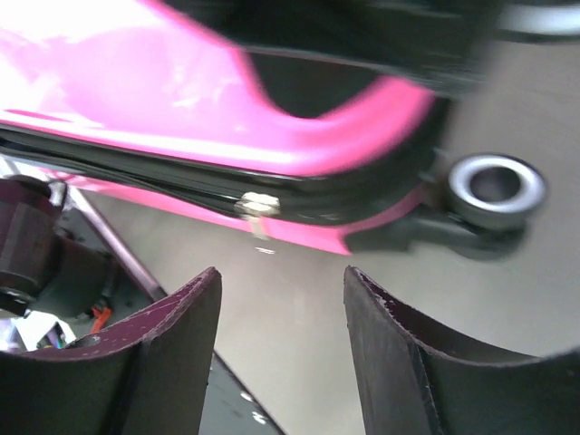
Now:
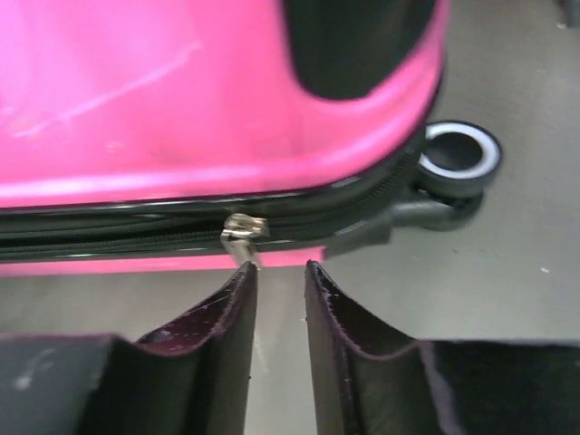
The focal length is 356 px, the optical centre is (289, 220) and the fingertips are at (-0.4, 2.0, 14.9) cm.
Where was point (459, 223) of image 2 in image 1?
[498, 254]
